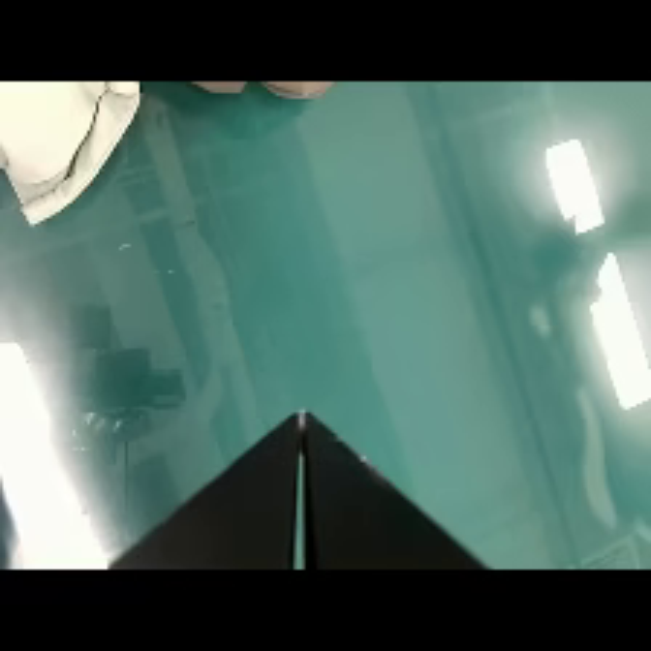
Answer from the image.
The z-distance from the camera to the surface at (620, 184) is four hundred seventy-two millimetres.
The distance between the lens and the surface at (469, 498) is four hundred forty-one millimetres.
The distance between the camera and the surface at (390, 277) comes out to four hundred thirty-two millimetres.
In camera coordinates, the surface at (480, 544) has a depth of four hundred forty-three millimetres.
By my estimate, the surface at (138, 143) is three hundred ninety-nine millimetres from the camera.
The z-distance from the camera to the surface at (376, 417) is four hundred twenty-eight millimetres.
